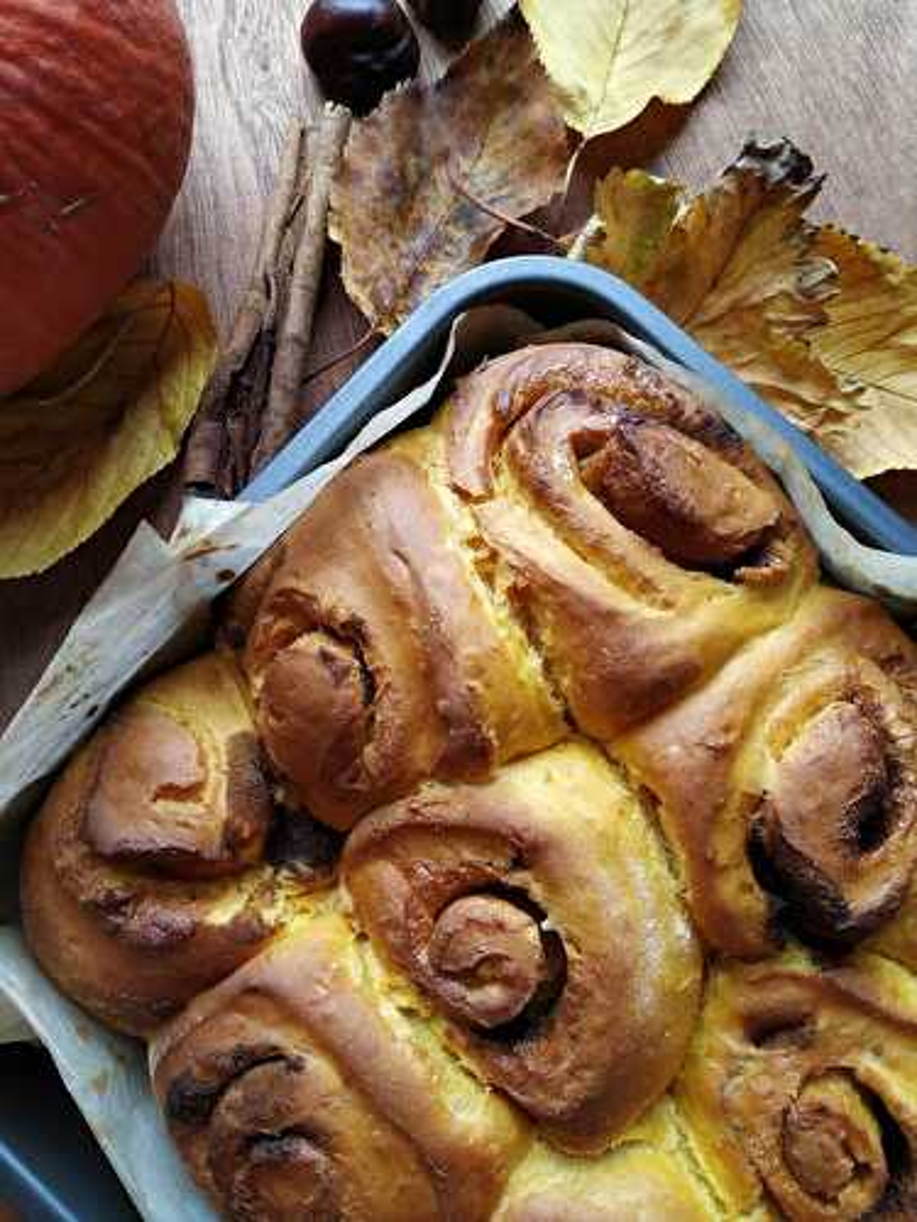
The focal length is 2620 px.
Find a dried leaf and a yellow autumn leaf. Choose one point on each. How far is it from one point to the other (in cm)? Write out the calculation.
Dried leaf: at (446, 174), depth: about 73.3 cm
Yellow autumn leaf: at (732, 270), depth: about 70.4 cm
Gap in the image plane: about 8.3 cm
Depth gap = 73.3 - 70.4 = 2.9 cm
Straight-line distance = sqrt(gap in the image plane^2 + depth gap^2) = sqrt(8.3^2 + 2.9^2) = 8.8 cm
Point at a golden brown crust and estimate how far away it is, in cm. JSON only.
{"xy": [539, 934], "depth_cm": 61.9}
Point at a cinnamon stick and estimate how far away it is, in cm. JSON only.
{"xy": [248, 343], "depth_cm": 73.5}
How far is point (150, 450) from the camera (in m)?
0.725
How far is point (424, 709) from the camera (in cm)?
63.4
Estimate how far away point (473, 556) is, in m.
0.638
